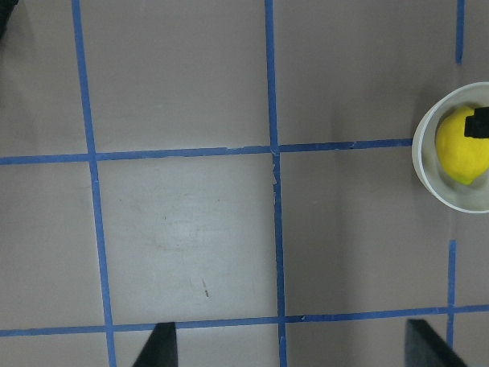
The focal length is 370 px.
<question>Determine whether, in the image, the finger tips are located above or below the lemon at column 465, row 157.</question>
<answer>Below</answer>
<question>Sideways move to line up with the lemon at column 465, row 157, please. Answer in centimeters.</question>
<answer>Right: 23.0 cm</answer>
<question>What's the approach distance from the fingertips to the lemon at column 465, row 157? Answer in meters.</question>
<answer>About 0.295 m</answer>
